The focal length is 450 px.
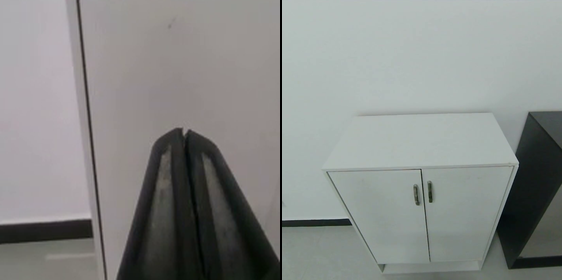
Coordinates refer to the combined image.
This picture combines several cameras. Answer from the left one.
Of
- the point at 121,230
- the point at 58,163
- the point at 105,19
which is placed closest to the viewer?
the point at 105,19

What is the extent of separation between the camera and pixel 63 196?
39.20 inches

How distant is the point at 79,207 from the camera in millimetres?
1023

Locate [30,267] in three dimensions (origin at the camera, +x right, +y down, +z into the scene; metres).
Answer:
(-0.254, 0.296, 1.034)

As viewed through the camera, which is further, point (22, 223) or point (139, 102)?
point (22, 223)

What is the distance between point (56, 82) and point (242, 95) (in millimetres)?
401

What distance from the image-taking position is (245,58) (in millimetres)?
449

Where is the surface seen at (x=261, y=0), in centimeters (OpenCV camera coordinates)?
(11.0, -12.5, 40.9)

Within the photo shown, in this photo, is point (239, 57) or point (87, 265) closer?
point (239, 57)

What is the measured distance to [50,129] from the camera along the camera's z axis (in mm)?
860

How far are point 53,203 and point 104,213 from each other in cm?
44.5

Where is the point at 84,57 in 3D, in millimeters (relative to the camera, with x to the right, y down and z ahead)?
(-51, -76, 424)

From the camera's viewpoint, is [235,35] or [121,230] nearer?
[235,35]

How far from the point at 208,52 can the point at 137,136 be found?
0.406 ft

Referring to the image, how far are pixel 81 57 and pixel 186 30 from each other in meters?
0.10

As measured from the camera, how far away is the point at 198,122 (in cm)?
50.1

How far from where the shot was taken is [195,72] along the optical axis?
454 millimetres

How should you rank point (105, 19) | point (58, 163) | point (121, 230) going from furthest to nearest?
point (58, 163) > point (121, 230) > point (105, 19)

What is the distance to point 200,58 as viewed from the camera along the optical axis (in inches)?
17.48

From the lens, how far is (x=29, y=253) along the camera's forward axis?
105.8 centimetres

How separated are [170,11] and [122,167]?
202 mm

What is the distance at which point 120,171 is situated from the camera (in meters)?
0.54

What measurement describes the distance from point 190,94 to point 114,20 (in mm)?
117
